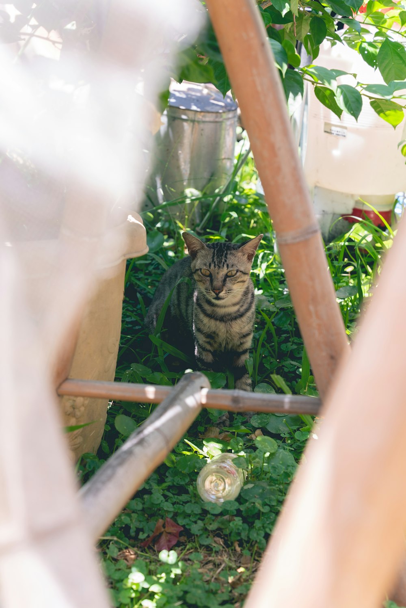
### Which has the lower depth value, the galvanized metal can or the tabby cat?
The tabby cat.

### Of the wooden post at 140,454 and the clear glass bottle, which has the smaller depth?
The wooden post.

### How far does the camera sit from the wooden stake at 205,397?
1.33 metres.

